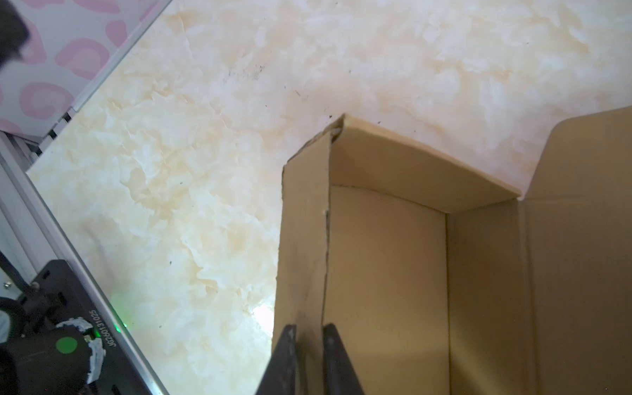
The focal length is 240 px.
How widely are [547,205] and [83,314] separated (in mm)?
399

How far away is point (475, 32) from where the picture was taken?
23.2cm

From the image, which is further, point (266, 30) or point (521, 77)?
point (266, 30)

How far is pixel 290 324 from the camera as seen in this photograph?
90mm

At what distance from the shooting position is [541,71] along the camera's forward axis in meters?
0.216

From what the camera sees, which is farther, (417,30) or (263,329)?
(417,30)

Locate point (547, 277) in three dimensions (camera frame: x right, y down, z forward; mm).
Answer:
(137, 45, 144)

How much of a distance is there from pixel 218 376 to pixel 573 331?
25.5 cm

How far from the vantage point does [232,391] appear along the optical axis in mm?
204

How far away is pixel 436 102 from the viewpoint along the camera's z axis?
22.5 cm

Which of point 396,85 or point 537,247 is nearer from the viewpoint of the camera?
point 537,247

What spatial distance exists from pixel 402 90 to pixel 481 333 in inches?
7.82

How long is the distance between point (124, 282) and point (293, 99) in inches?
9.98

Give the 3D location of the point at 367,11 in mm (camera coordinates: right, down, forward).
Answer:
(53, -183, 254)

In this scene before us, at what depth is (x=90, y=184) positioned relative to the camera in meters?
0.269

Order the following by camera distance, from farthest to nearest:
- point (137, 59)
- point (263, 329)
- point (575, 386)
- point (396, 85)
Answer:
point (137, 59) → point (396, 85) → point (263, 329) → point (575, 386)

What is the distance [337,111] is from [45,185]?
1.194 feet

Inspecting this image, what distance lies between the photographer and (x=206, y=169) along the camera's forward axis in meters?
0.249

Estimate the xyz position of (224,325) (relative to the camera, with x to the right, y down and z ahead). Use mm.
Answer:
(-86, 112, 216)

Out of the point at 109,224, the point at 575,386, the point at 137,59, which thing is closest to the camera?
the point at 575,386

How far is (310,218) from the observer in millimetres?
91

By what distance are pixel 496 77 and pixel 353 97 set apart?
127 mm

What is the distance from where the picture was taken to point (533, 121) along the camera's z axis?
209 millimetres
